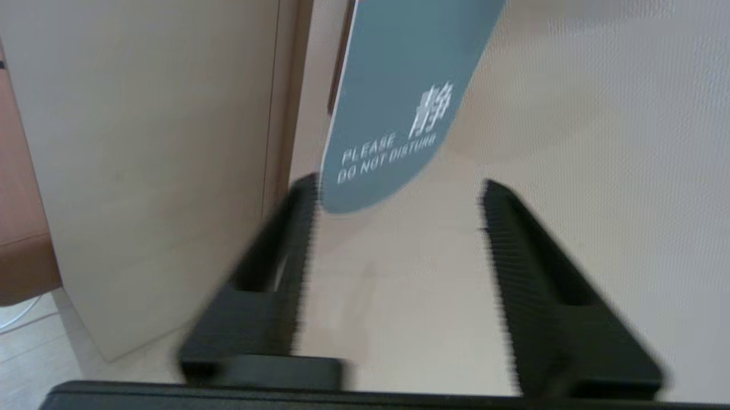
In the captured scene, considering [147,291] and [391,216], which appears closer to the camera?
[391,216]

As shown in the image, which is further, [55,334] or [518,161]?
[55,334]

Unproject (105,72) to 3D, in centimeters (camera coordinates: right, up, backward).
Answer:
(-34.5, 17.6, -48.2)

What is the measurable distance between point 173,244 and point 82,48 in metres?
0.440

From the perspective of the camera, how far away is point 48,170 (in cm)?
52.5

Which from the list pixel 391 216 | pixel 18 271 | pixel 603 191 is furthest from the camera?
pixel 18 271

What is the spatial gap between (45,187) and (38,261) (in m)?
0.171

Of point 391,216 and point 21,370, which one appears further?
point 21,370

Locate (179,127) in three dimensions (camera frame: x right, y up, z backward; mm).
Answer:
(-307, 129, -605)

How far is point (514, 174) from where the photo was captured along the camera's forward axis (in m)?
0.225

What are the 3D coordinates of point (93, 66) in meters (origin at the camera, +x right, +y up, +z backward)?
(-0.351, 0.179, -0.470)

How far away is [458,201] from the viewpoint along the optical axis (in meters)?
0.255

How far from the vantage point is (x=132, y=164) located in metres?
0.599

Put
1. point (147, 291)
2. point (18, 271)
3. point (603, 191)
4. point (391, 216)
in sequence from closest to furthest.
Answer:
point (603, 191), point (391, 216), point (18, 271), point (147, 291)

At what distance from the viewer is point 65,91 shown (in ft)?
1.547

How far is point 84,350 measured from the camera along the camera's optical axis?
0.852 metres

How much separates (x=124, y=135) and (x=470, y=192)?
1.794 feet

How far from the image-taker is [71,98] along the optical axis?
1.576 ft

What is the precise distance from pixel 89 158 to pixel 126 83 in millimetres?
137

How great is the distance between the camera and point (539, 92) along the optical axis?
196 mm

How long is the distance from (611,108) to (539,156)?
0.145 ft

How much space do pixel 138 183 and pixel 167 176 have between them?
0.155 ft

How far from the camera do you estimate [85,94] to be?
19.18 inches
